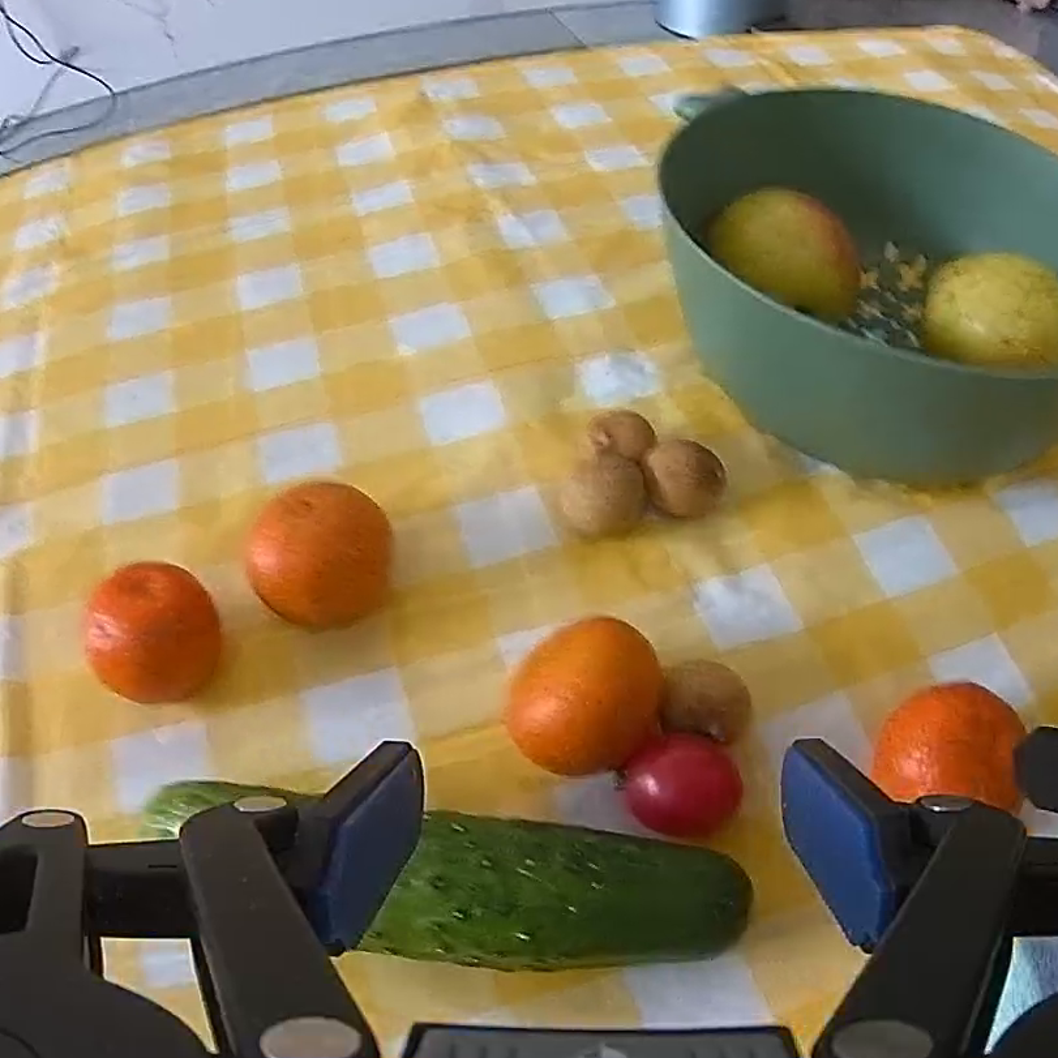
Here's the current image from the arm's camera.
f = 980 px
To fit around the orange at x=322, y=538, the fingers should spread 2 inches.
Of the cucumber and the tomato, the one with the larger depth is the tomato.
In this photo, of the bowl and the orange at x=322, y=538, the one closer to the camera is the orange.
